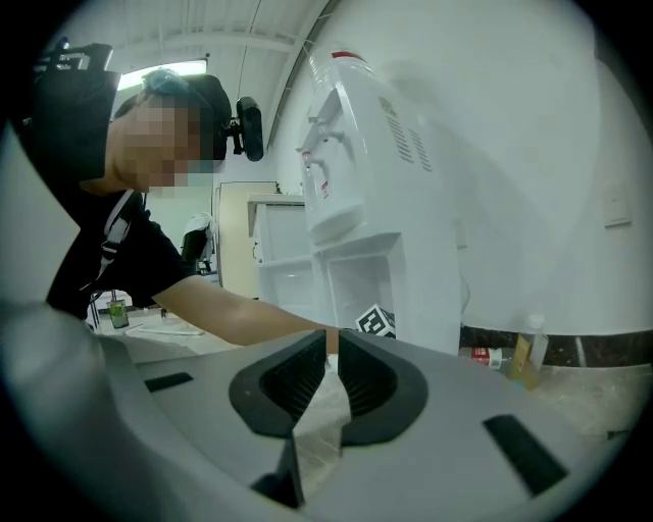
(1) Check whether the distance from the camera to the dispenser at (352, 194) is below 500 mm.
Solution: yes
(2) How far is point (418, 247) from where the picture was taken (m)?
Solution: approximately 0.243 m
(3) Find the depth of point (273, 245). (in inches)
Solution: approximately 33.4 in
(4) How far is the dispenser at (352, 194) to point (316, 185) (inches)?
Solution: approximately 7.5 in
